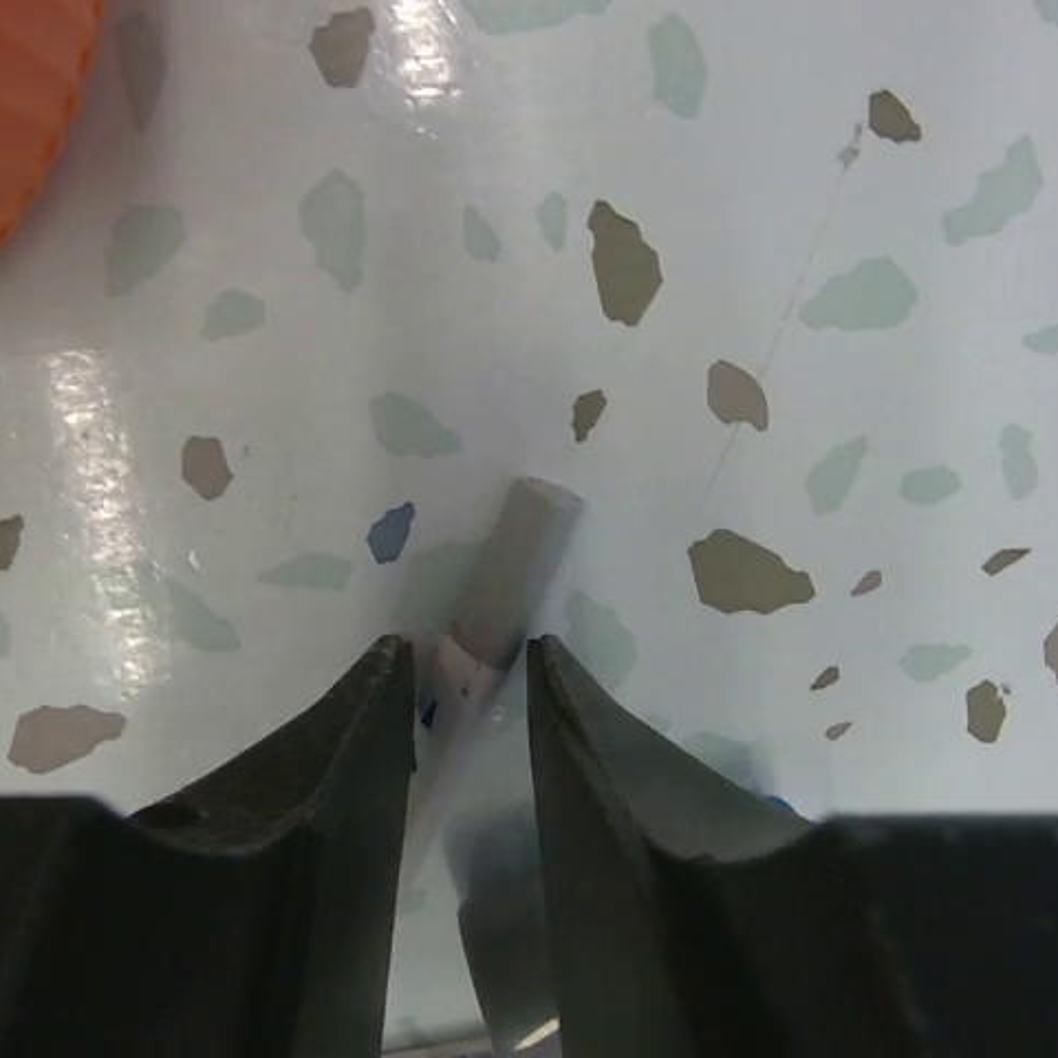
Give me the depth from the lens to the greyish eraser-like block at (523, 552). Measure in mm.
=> About 146 millimetres
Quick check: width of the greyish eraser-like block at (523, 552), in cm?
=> About 1.2 centimetres
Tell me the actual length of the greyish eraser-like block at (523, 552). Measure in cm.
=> About 3.2 centimetres
